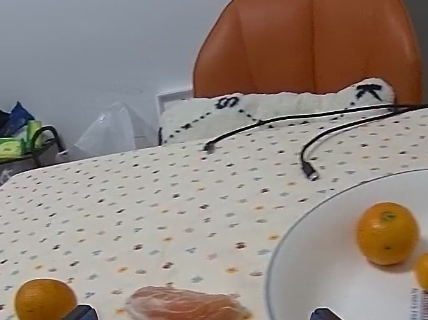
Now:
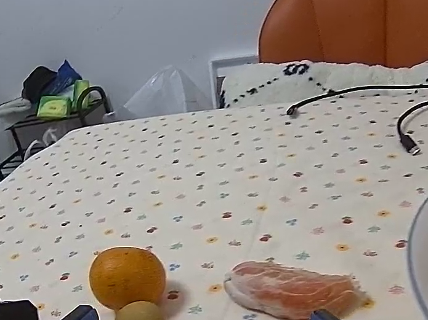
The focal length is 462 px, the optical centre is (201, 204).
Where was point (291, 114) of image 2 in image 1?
[208, 149]
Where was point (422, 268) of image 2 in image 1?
[282, 285]
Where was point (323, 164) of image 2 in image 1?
[228, 195]
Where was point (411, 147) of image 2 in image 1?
[311, 173]
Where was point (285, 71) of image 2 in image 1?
[217, 105]
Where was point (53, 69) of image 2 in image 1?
[6, 111]
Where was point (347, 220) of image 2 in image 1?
[239, 245]
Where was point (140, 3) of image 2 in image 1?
[87, 42]
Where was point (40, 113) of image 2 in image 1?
out of view
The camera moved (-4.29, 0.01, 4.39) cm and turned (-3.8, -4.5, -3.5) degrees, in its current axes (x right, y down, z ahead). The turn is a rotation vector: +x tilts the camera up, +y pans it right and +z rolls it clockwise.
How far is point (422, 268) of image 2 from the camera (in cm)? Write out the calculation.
Match in image 1: (282, 285)
Lens distortion: too large to triangulate
Depth by eye ≈ 19.3 cm
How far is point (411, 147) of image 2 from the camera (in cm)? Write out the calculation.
Match in image 1: (311, 173)
Lens distortion: too large to triangulate
Depth by eye ≈ 36.0 cm
